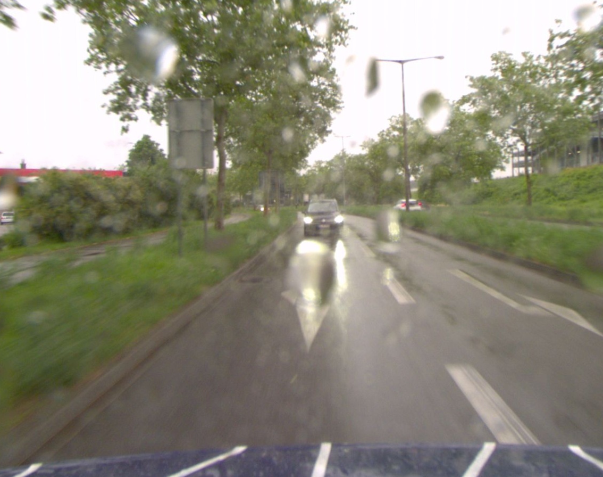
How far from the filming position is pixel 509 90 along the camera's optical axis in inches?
1314

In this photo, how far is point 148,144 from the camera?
54.4 metres

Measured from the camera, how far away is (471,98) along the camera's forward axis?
34643 mm

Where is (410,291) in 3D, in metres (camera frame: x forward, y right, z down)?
(8.90, 2.05, 0.95)

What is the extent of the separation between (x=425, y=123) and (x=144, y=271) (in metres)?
41.7

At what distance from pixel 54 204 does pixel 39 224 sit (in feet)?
3.18

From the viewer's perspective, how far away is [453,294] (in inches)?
338

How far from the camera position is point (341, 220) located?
2273 centimetres

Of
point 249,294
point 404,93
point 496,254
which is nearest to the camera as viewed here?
point 249,294

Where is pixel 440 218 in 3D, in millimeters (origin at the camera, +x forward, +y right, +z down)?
(21198, 6258, -918)

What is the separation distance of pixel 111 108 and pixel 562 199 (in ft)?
183

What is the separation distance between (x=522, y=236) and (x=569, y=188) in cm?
5573

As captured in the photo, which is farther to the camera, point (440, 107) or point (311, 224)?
point (440, 107)

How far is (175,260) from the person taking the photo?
12.7 metres

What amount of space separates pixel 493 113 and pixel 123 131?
23.2 meters

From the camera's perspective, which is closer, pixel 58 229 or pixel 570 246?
pixel 570 246

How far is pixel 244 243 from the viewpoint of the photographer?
13320mm

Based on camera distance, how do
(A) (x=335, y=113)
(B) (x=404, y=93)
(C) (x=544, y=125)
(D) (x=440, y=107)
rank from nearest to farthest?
1. (B) (x=404, y=93)
2. (A) (x=335, y=113)
3. (C) (x=544, y=125)
4. (D) (x=440, y=107)

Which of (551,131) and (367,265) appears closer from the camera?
(367,265)

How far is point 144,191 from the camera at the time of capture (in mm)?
28379

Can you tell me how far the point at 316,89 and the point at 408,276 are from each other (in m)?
21.6

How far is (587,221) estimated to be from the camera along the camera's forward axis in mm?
22358

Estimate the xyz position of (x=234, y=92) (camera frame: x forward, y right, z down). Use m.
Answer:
(17.62, -2.40, -5.41)
